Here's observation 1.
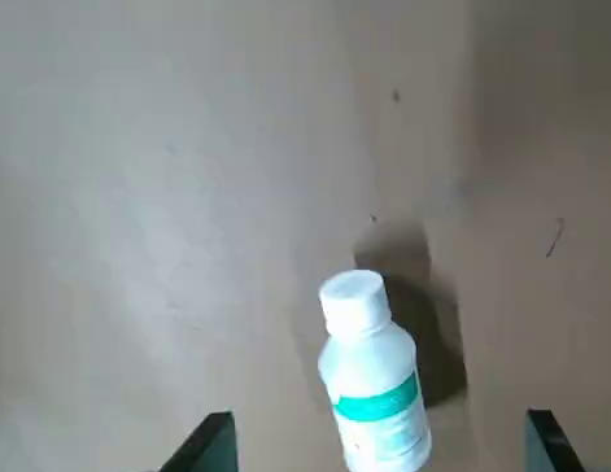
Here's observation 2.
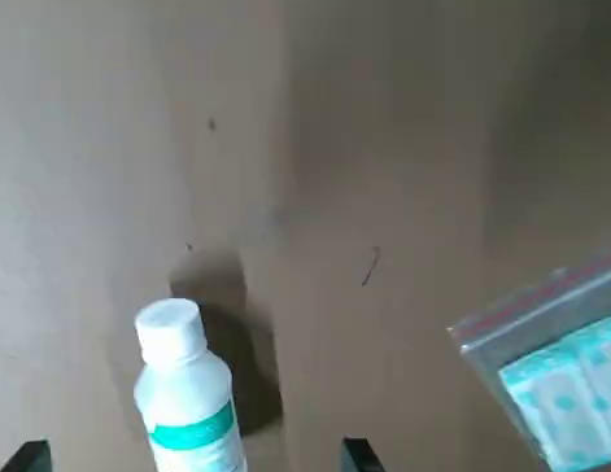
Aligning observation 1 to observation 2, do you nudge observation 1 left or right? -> Left.
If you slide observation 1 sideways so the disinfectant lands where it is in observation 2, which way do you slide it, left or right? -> Left.
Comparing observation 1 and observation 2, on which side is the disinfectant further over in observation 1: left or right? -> Right.
